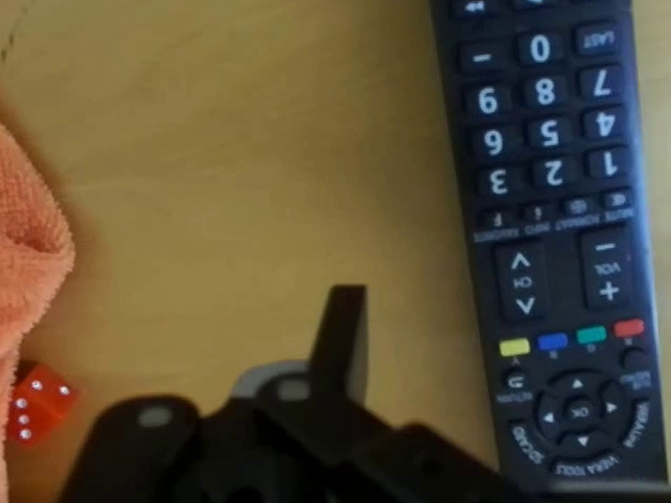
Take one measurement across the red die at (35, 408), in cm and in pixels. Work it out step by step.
Actual size: about 1.6 cm
Edges: (13, 389), (55, 426)
Size in the image = sqrt((55 - 13)^2 + (426 - 389)^2) = 56 px
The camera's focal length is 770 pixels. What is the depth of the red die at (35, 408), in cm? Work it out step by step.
Distance = focal length * actual size / size in the image = 770 * 1.6 / 56 = 22.0 cm
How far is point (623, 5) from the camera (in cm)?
18.9
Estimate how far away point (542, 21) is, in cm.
18.8
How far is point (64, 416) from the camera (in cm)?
23.9
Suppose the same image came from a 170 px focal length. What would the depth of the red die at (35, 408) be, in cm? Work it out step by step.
Distance = focal length * actual size / size in the image = 170 * 1.6 / 56 = 4.9 cm
